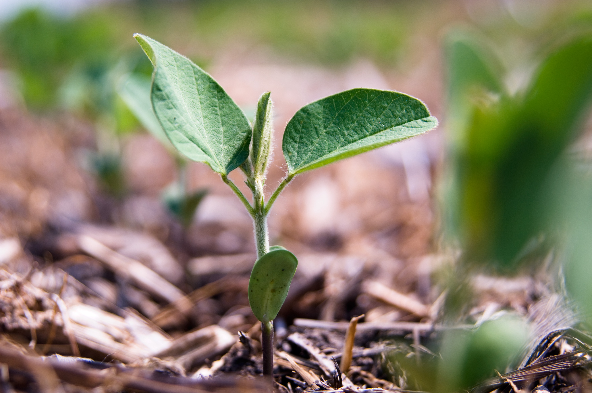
1. What's the z-distance of pixel (316,142) from the camera?
A: 0.100m
B: 0.152m
B
2. I want to know how far the plant stem seen at (260,220) is from pixel (256,180).
0.011m.
3. How far into the scene is the tiny seedling sprout seen at (252,147), counting from the camera?
A: 0.219m
B: 0.153m
B
4. Looking at this photo, is the green leaf seen at (351,126) or pixel (2,304) farther from where the picture was taken?
A: the green leaf seen at (351,126)
B: pixel (2,304)
B
5. Between the plant stem seen at (260,220) and pixel (42,314), which is at greater depth?
A: the plant stem seen at (260,220)
B: pixel (42,314)
B
6. Is the leaf midrib seen at (349,144) more than 0.36m from where the picture was taken?
A: Yes
B: No
B
7. What's the z-distance of pixel (256,180) from the camera?
A: 0.730m
B: 0.332m
C: 0.151m
D: 0.069m
C
